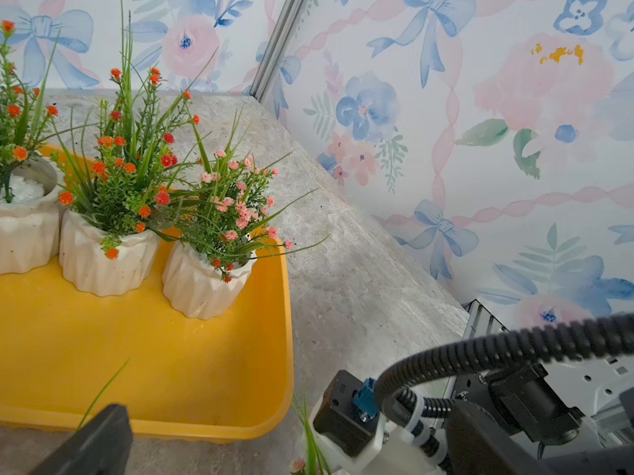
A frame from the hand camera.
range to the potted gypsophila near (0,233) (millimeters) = 280
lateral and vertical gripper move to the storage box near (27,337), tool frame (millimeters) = left by 228 and down by 122
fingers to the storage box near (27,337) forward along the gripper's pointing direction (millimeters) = 155
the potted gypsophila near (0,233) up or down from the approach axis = down
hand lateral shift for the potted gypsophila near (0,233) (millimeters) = left by 245
